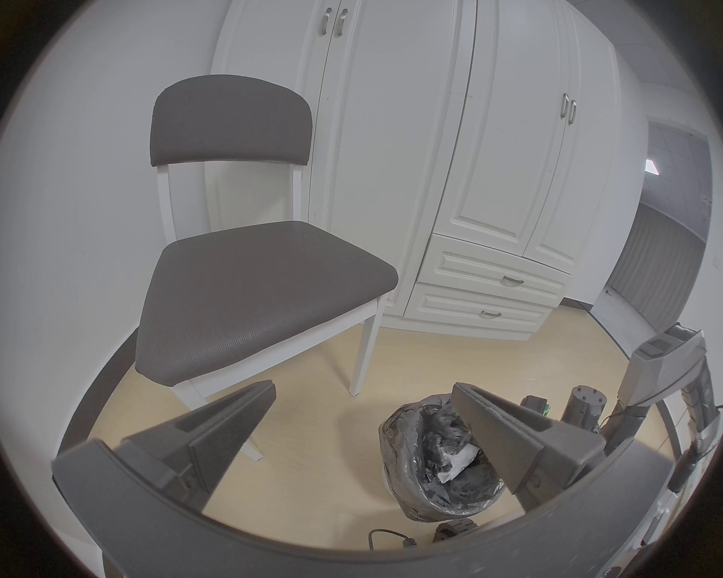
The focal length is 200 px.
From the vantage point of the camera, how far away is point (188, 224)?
63.2 centimetres

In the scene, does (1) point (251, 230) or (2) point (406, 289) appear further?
(2) point (406, 289)

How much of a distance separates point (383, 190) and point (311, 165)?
0.227 m

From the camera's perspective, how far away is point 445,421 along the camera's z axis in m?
0.313

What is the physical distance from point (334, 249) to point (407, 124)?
1.379 ft

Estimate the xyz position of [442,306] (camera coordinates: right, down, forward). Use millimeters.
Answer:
(332, 71, 764)

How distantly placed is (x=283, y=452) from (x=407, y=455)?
13.48 inches

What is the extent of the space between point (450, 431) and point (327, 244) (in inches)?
17.33

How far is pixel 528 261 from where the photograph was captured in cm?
61.6

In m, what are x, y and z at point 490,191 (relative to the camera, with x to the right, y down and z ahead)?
(0.413, -0.312, 0.511)

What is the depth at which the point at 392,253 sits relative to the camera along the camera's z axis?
2.134ft

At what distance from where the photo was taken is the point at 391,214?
0.578m

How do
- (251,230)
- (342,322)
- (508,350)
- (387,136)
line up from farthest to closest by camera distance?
1. (508,350)
2. (387,136)
3. (251,230)
4. (342,322)

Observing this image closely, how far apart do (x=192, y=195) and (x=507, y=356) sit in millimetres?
1540

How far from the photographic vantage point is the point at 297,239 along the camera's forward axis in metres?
0.388

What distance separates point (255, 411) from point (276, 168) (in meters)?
0.628

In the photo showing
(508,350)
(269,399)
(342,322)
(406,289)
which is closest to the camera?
(269,399)

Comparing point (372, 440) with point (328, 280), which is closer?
point (328, 280)

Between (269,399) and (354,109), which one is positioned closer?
(269,399)

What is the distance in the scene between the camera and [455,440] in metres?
0.288

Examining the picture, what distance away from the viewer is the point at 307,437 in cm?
43.5

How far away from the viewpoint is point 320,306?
230 millimetres

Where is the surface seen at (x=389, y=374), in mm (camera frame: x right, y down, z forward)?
(100, 300, 655)
